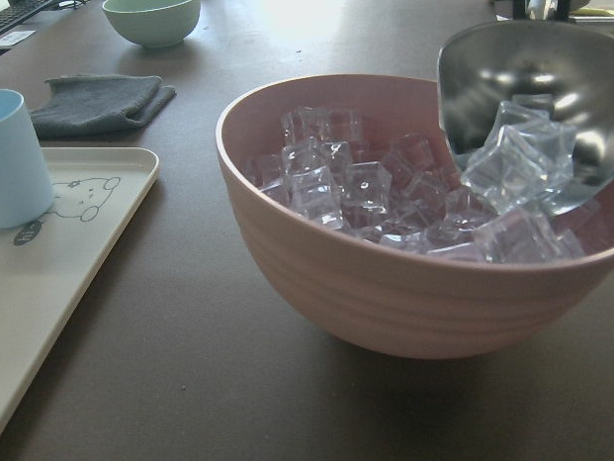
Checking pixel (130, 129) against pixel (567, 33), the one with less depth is pixel (567, 33).
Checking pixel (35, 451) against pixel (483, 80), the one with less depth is pixel (35, 451).
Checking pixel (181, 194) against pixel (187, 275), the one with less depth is pixel (187, 275).
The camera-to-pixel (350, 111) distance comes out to 0.29m.
